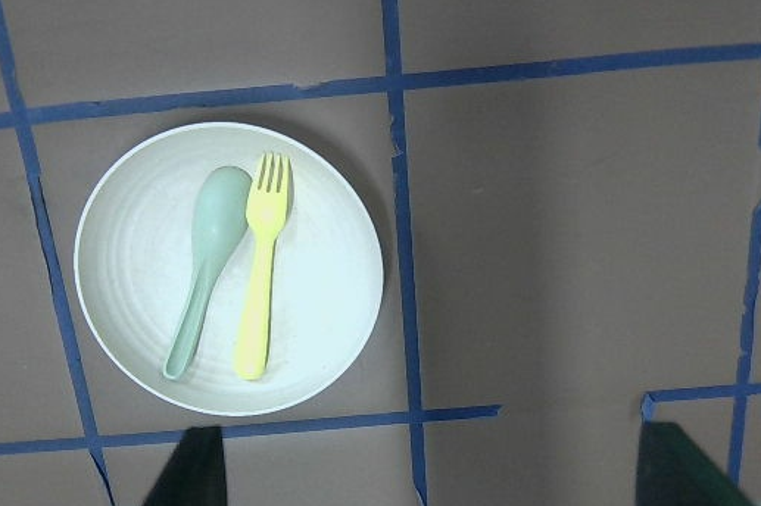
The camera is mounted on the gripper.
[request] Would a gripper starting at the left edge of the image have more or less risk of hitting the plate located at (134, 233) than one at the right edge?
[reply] more
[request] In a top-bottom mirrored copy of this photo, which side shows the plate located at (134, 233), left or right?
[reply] left
